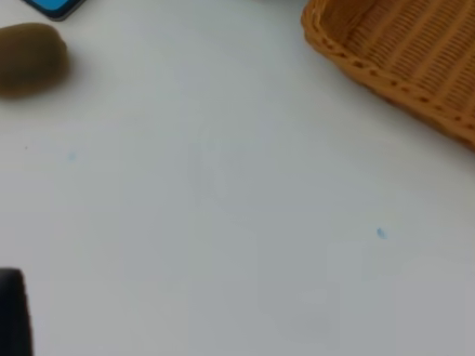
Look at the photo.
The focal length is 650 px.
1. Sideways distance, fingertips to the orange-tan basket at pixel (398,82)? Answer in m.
right by 0.101 meters
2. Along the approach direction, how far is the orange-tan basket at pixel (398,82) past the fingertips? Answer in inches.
about 14.1 inches
